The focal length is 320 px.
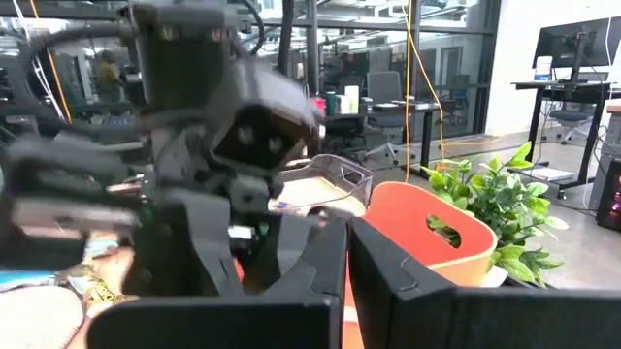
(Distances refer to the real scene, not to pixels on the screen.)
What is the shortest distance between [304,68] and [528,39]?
3.353m

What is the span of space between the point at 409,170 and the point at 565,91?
151.8 centimetres

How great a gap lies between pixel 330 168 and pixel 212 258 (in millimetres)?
693

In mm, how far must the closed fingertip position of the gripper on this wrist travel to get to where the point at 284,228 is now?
69

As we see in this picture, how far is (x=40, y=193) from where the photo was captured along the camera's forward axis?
131 millimetres

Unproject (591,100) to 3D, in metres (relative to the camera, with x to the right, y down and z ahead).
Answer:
(2.224, -0.595, 2.526)

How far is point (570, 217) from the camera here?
2473mm

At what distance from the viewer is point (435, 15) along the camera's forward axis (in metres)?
4.451

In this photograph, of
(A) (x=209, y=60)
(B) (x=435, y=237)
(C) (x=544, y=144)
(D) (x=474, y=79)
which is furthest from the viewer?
(D) (x=474, y=79)

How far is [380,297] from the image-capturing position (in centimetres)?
6.5

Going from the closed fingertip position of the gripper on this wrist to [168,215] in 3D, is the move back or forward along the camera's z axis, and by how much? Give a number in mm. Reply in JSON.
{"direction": "forward", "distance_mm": 33}

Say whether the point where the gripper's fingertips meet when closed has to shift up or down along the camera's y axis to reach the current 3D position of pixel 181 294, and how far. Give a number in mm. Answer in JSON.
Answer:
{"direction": "down", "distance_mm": 36}

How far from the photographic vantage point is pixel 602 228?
2283 millimetres

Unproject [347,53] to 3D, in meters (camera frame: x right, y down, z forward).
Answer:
(0.406, -1.577, 4.131)

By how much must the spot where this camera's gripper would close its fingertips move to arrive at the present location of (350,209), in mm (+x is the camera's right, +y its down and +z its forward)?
(57, 53, 517)

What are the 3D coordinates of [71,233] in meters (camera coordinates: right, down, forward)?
(-0.114, 0.027, 0.144)

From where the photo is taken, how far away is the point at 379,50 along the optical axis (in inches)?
167.36

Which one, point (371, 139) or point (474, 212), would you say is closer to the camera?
point (474, 212)

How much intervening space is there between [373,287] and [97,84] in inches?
167.68

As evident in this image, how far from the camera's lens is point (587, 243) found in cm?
207.9

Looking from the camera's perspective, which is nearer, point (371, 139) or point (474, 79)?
point (371, 139)

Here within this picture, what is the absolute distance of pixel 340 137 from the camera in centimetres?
355.3

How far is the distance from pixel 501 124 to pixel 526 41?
122.6 cm

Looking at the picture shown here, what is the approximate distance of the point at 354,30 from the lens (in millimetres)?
4138

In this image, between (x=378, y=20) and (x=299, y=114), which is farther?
(x=378, y=20)

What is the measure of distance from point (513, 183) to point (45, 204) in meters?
0.398

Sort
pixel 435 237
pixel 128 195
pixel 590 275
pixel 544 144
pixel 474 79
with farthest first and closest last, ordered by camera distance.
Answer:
pixel 474 79 → pixel 544 144 → pixel 590 275 → pixel 435 237 → pixel 128 195
